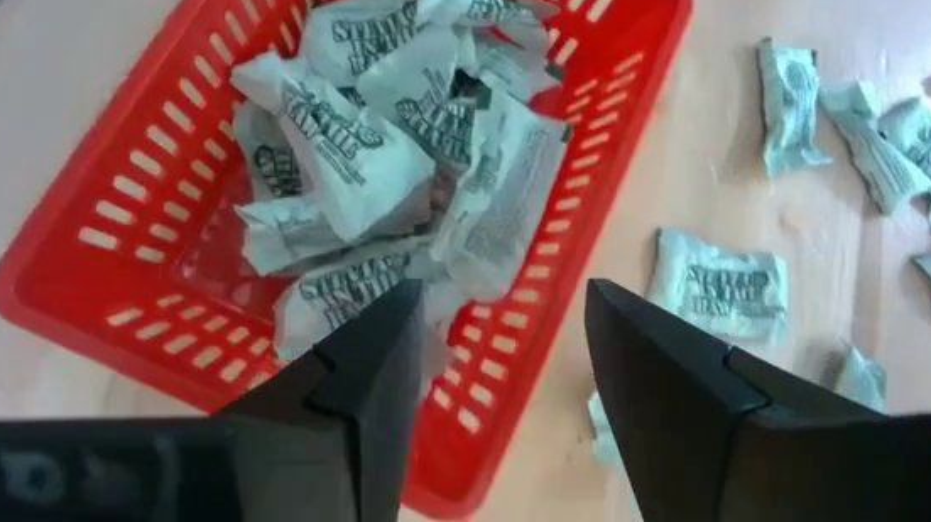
- Which horizontal and vertical shift centers the end effector on the red basket at column 97, row 235 in millimetres?
= left: 97, then up: 6
